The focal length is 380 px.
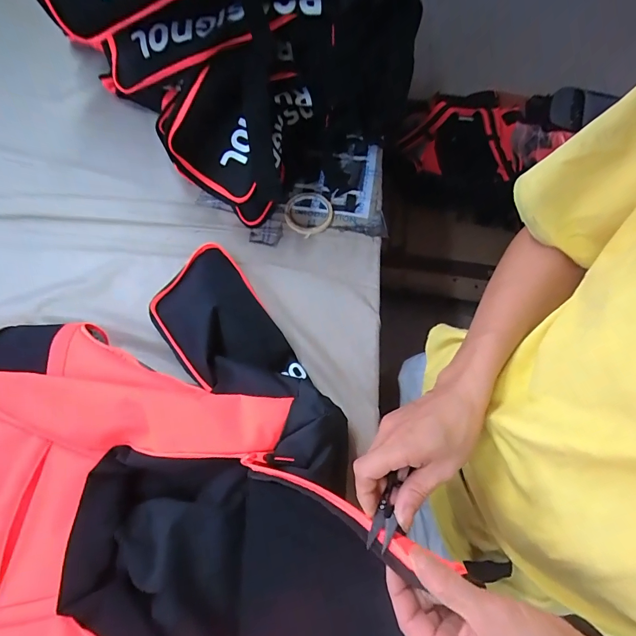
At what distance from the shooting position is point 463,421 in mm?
337

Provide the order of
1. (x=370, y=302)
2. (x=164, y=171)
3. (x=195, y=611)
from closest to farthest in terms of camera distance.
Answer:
(x=195, y=611), (x=370, y=302), (x=164, y=171)

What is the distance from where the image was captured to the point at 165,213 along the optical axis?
0.719 meters

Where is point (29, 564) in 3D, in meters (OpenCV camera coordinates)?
(-0.345, 0.295, 0.453)

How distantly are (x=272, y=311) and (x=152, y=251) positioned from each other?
0.247 m

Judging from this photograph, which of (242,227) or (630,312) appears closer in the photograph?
(630,312)

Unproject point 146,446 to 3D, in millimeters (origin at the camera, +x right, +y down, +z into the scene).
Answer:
(-211, 158, 466)

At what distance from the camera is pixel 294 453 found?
0.438m

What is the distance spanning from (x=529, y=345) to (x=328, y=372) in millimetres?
312

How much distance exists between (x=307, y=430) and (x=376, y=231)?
41.8 centimetres

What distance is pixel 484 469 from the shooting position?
39.7 centimetres

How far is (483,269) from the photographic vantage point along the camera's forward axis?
137.0 cm

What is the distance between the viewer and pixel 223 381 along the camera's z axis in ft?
1.671

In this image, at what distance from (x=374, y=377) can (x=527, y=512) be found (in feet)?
0.979

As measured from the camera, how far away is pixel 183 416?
45.0cm

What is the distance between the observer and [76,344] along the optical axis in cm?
52.8

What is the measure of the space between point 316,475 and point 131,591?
0.761 ft

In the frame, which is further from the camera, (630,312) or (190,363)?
(190,363)

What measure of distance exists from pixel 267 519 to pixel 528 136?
5.338 ft

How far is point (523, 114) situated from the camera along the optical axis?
168.6 cm

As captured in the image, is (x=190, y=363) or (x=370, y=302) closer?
(x=190, y=363)

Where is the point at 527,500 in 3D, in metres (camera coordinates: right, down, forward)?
(0.191, 0.166, 0.345)

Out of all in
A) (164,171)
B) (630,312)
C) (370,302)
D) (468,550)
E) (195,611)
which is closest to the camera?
(630,312)
